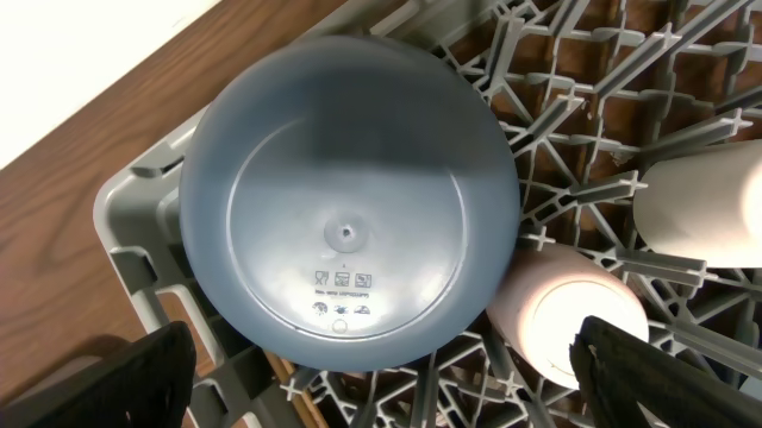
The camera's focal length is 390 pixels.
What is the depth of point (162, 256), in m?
0.26
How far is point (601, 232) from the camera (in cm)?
26.4
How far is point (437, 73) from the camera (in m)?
0.19
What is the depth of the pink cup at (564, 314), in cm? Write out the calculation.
Actual span ≈ 5.7 cm
Opposite edges: (522, 357), (607, 272)
Span in pixels = √((607 - 522)² + (357 - 272)²) = 120 px
Depth = focal length × actual span / span in pixels = 390 × 5.7 / 120 = 18.5 cm
